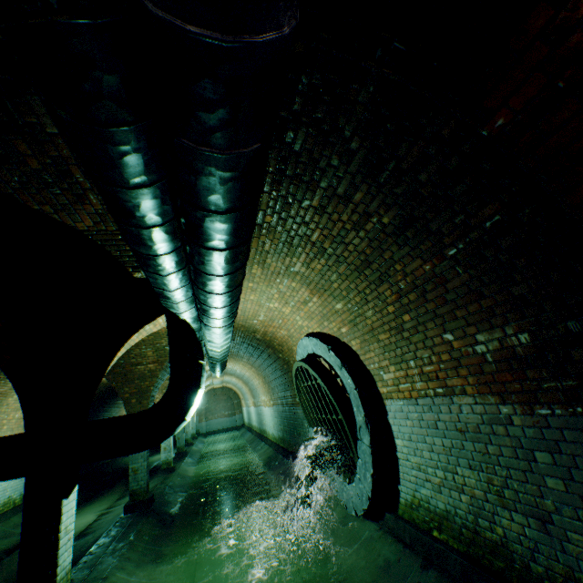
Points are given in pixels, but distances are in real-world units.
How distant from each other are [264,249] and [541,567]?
4.35 meters

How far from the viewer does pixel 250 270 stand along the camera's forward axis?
5090 millimetres

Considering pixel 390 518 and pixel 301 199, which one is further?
pixel 390 518

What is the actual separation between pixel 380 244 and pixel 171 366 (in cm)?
418

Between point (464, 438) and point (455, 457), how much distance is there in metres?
0.31

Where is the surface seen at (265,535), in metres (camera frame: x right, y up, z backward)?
(-0.55, -5.20, -6.21)

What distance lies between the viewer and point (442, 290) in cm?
301

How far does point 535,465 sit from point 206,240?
3.26 m

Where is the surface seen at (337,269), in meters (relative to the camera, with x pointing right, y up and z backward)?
(0.66, 0.32, -4.16)

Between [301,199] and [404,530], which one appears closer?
[301,199]

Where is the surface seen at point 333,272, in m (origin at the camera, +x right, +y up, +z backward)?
(0.62, 0.27, -4.29)

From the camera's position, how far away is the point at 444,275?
2.90 m

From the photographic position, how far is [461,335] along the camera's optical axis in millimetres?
2955

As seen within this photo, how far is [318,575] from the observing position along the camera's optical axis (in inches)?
170

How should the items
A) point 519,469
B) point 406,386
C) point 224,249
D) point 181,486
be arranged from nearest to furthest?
1. point 224,249
2. point 519,469
3. point 406,386
4. point 181,486

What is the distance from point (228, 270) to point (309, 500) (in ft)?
22.1

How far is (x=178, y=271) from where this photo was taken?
136 inches

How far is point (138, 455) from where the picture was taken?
27.3 ft

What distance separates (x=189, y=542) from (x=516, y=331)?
7.48 m

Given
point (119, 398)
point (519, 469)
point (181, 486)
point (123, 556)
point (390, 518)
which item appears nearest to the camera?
point (519, 469)

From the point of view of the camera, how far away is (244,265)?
2.92m

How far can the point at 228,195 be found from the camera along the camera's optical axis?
1.78 metres

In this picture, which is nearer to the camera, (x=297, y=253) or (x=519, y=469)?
(x=519, y=469)
